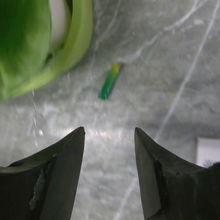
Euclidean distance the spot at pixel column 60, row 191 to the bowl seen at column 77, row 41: 4.3 in
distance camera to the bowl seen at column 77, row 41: 5.7 in
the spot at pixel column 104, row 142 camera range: 8.9 in
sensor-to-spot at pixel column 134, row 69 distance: 7.9 in
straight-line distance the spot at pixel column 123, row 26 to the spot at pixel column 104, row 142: 5.4 in
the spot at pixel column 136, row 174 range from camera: 8.7 in
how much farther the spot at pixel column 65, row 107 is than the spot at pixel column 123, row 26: 1.4 in
